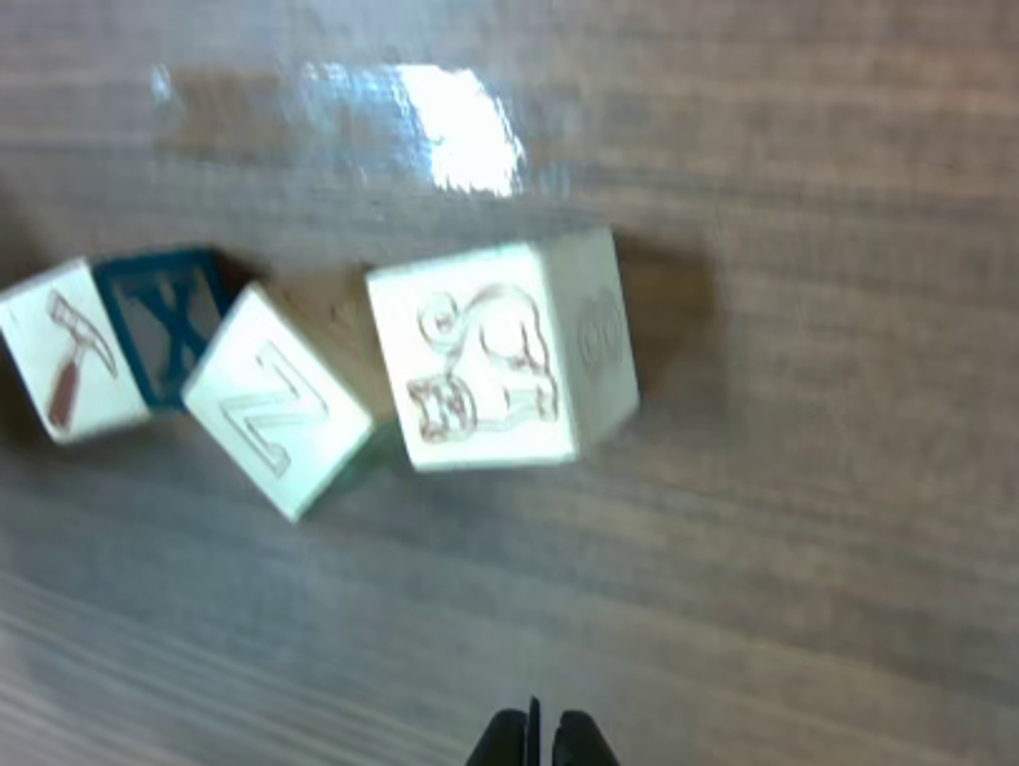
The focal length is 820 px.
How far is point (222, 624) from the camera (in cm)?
20.6
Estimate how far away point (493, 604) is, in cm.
17.0
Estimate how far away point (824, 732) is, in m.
0.150
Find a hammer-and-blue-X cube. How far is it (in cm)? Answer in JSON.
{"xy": [109, 322], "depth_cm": 14.4}
